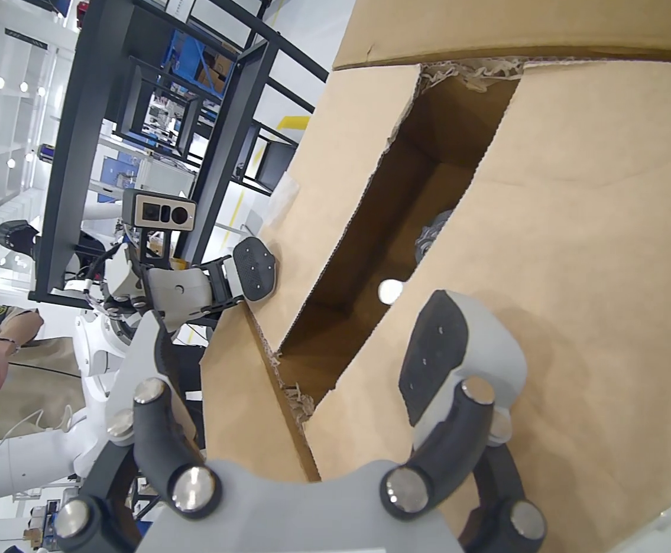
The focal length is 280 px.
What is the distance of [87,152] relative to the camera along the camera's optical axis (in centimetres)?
64.1

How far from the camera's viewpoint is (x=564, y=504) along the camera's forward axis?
0.277ft

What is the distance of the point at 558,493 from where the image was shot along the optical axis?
86 mm

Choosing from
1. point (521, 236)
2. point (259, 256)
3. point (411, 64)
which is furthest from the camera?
point (259, 256)

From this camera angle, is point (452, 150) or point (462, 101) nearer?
point (462, 101)

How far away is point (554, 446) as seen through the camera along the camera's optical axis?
91 millimetres

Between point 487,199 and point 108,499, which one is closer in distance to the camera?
point 108,499

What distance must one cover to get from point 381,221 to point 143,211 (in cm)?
25.2

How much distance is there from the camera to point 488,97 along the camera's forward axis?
0.16 meters

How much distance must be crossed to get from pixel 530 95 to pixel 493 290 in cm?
8.3

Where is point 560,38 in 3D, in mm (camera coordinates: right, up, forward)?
(86, 90, 105)

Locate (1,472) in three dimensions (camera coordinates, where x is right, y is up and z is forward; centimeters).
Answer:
(-51.3, -30.2, 35.3)

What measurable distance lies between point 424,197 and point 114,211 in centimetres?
173.7

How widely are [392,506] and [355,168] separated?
0.613ft

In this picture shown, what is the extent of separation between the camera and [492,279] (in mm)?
118

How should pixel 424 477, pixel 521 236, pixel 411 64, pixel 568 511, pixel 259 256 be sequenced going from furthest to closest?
pixel 259 256 > pixel 411 64 > pixel 521 236 > pixel 568 511 > pixel 424 477

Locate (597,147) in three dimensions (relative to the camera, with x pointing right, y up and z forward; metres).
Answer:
(0.089, 0.043, 0.097)

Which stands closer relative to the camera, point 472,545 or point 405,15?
point 472,545

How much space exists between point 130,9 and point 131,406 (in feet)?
3.17

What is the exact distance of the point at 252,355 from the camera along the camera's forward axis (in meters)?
0.24

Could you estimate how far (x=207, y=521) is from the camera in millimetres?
52

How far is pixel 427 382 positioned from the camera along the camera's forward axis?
8.7 centimetres

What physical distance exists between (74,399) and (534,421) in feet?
2.91
